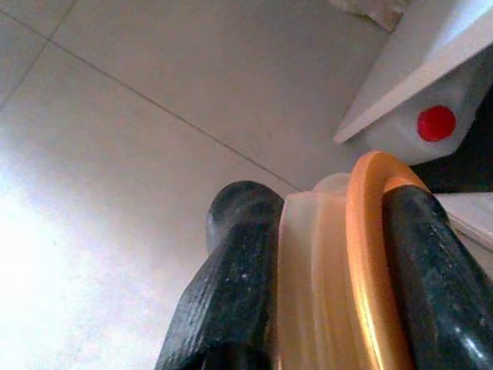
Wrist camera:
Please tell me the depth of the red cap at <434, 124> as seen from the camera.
46.5 centimeters.
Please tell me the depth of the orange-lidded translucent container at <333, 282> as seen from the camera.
7.5 centimeters.
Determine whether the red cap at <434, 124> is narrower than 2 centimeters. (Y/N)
N.
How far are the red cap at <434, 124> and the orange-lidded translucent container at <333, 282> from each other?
42.9 centimeters.
